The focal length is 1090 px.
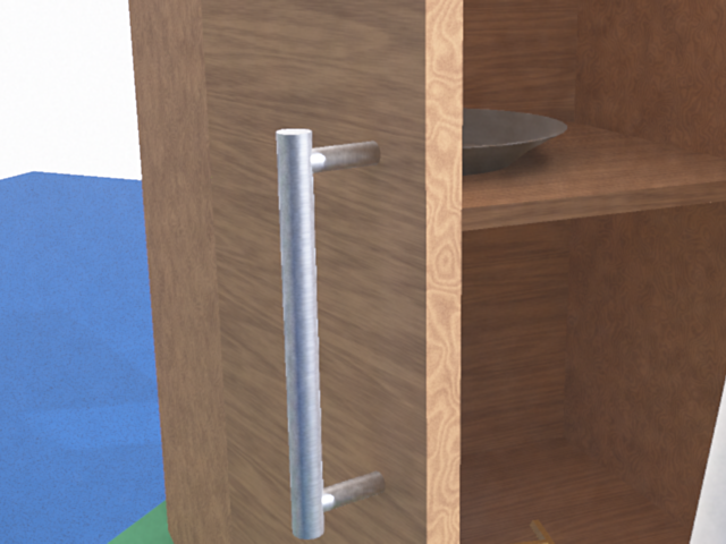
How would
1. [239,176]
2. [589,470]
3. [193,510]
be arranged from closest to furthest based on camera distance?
1. [239,176]
2. [193,510]
3. [589,470]

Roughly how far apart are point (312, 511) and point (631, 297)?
43.0 centimetres

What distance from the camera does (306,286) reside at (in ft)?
1.149

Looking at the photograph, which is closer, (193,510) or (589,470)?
(193,510)

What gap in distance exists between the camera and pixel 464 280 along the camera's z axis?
78.9 cm

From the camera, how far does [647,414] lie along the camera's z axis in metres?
0.745

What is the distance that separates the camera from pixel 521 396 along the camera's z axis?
2.734ft

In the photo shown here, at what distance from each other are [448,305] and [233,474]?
0.629 ft

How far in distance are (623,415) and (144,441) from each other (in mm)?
2274

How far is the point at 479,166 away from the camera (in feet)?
1.951

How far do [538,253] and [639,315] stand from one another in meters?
0.099

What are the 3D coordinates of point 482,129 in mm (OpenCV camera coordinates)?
(76, -90, 686)

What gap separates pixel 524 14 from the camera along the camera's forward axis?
75.2cm

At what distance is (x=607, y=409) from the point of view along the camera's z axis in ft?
2.597

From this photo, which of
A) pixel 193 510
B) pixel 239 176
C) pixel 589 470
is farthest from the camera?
pixel 589 470

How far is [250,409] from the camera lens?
1.560 ft

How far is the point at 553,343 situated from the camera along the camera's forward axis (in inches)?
32.75

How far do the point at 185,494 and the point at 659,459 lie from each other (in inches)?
12.54

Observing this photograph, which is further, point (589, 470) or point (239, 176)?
point (589, 470)

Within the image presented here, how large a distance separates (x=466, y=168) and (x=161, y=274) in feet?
0.649

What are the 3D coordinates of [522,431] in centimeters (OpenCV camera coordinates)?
(12.4, 12.4, 84.2)

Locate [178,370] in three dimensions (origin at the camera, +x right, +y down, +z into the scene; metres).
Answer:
(-0.108, 0.058, 0.642)
